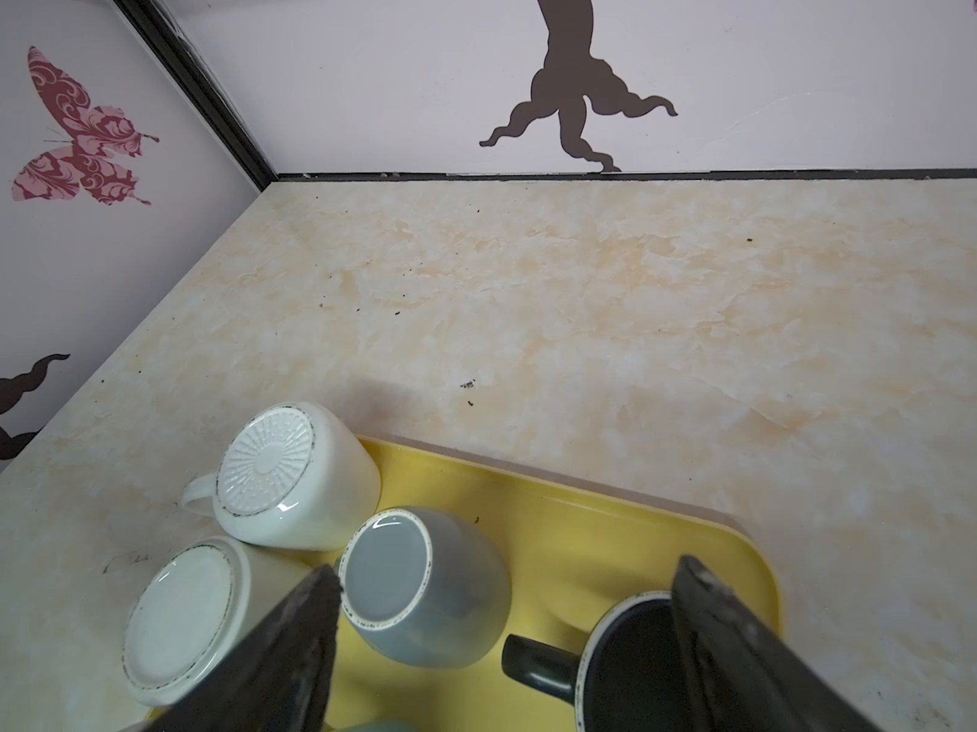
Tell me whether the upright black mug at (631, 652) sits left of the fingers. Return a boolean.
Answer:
false
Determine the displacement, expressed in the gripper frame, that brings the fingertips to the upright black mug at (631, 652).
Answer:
5.1 cm to the right, 9.1 cm down and 3.7 cm forward
